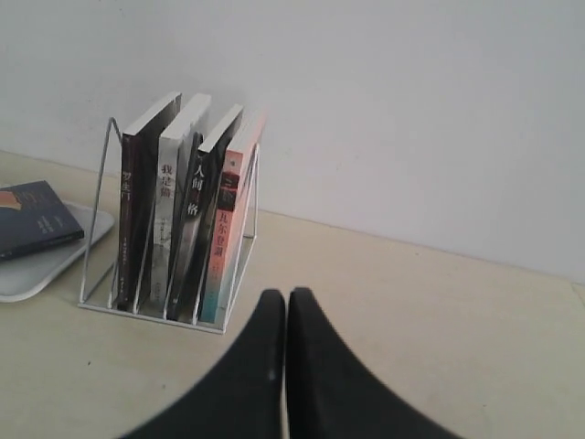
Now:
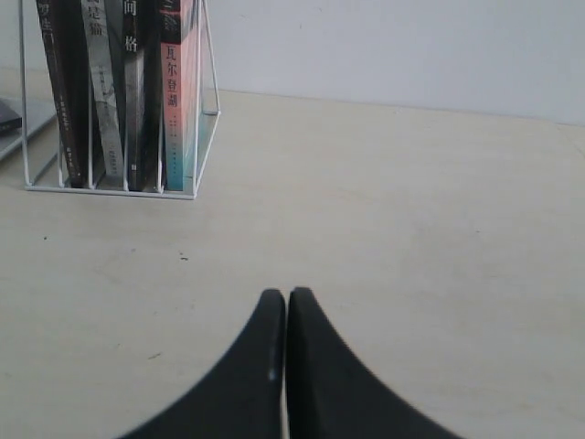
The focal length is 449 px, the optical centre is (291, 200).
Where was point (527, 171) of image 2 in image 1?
[541, 338]
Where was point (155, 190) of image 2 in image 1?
[190, 321]
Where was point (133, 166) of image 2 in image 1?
[175, 300]
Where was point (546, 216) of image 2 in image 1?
[554, 395]
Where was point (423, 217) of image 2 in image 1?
[434, 382]
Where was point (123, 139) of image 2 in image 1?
[170, 275]
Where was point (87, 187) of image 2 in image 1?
[131, 311]
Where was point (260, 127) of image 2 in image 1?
[291, 256]
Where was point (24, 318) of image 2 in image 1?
out of view
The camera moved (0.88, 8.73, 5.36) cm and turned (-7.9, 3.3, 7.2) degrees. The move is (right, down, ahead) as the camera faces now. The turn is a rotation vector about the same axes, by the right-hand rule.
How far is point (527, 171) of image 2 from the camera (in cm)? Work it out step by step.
Match in image 1: (541, 338)
Lens distortion: small
Without the rotation = (541, 338) rotated by (7.9, -3.3, -7.2) degrees = (513, 241)
Shift in y = 241 − 171 = 70 px
Pixels from centre = 241 − 200 = 41 px
Depth = (focal length × move down − pixels from centre × move ahead) ÷ shift = (449 × 8.73 − 41 × 5.36) ÷ 70 = (3919.77 − 219.76) ÷ 70 = 3700.01 ÷ 70 = 52.9 cm
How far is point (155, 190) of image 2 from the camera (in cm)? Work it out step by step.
Match in image 1: (190, 321)
Lens distortion: small
Without the rotation = (190, 321) rotated by (7.9, -3.3, -7.2) degrees = (178, 271)
Shift in y = 271 − 190 = 81 px
Pixels from centre = 271 − 200 = 71 px
Depth = (focal length × move down − pixels from centre × move ahead) ÷ shift = (449 × 8.73 − 71 × 5.36) ÷ 81 = (3919.77 − 380.56) ÷ 81 = 3539.21 ÷ 81 = 43.7 cm
